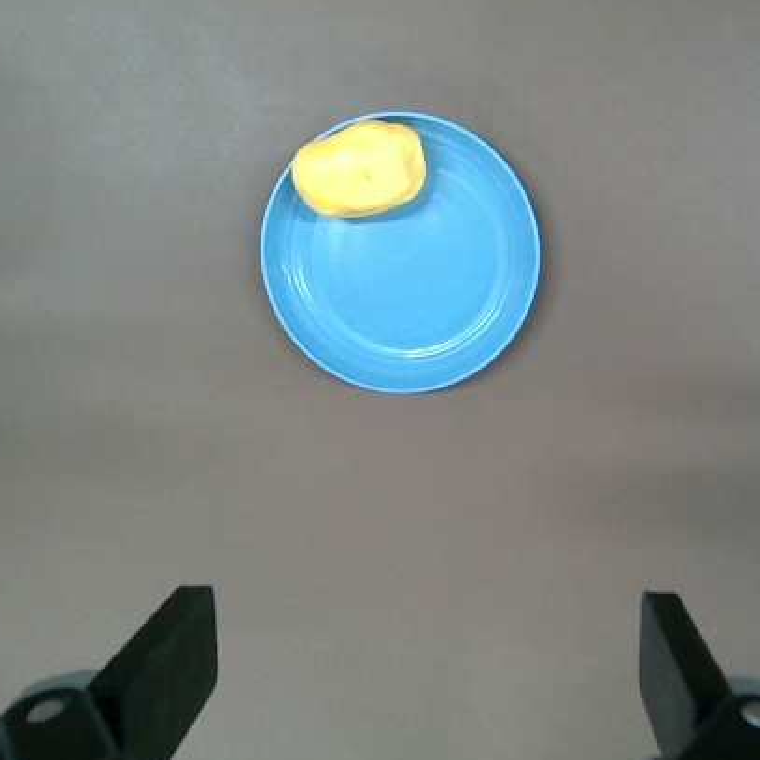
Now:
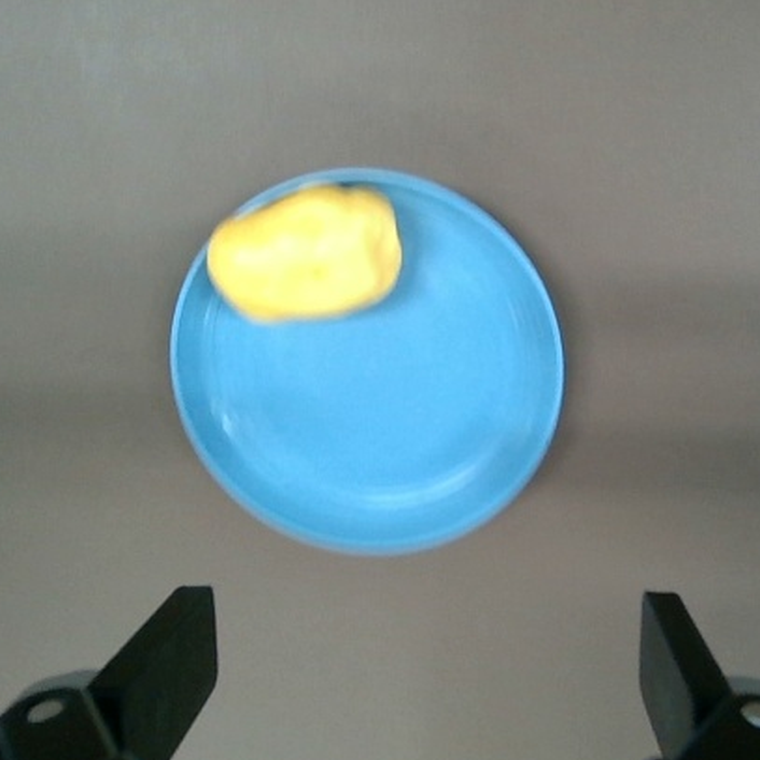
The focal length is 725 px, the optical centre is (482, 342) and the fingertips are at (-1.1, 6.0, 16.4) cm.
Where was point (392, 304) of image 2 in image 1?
[417, 210]
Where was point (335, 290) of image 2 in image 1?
[379, 189]
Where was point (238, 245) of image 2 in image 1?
[314, 157]
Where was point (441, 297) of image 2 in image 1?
[453, 205]
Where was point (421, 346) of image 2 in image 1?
[437, 240]
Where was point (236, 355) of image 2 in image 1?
[306, 246]
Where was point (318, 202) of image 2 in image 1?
[369, 128]
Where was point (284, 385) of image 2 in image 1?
[340, 268]
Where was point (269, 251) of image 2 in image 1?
[335, 160]
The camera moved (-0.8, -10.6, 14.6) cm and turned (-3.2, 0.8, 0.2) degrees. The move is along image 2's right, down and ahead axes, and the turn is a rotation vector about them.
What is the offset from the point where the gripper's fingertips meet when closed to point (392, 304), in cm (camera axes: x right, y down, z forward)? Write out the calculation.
Match in image 1: (417, 210)
Lens distortion: small
Corrected for the turn = (417, 210) rotated by (3.2, -0.8, -0.2) degrees = (405, 168)
Parallax in y = 168 - 304 = -136 px
Pixels from centre = 168 - 342 = -174 px
Depth = (focal length * move down - pixels from centre * move ahead) / parallax = (725 * (-10.6) - (-174) * 14.6) / (-136) = (-7685 - (-2540.4)) / (-136) = -5144.6 / (-136) = 37.8 cm
Right of the camera = (x - centre x) * depth / focal length = (392 - 482) * 37.8 / 725 = -4.7 cm
Down from the camera = (y - centre y) * depth / focal length = (304 - 342) * 37.8 / 725 = -2.0 cm
From the fingertips = (right, down, depth) - fingertips = (-4.7, -2.0, 37.8) - (-1.1, 6.0, 16.4) = (-3.6, -8.0, 21.4) cm
Is that point where the fingertips would close? no
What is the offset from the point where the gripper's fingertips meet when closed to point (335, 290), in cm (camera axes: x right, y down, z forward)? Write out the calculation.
Match in image 1: (379, 189)
Lens distortion: small
Corrected for the turn = (379, 189) rotated by (3.2, -0.8, -0.2) degrees = (367, 146)
Parallax in y = 146 - 290 = -144 px
Pixels from centre = 146 - 342 = -196 px
Depth = (focal length * move down - pixels from centre * move ahead) / parallax = (725 * (-10.6) - (-196) * 14.6) / (-144) = (-7685 - (-2861.6)) / (-144) = -4823.4 / (-144) = 33.5 cm
Right of the camera = (x - centre x) * depth / focal length = (335 - 482) * 33.5 / 725 = -6.8 cm
Down from the camera = (y - centre y) * depth / focal length = (290 - 342) * 33.5 / 725 = -2.4 cm
From the fingertips = (right, down, depth) - fingertips = (-6.8, -2.4, 33.5) - (-1.1, 6.0, 16.4) = (-5.7, -8.4, 17.1) cm
Is that point where the fingertips would close? no
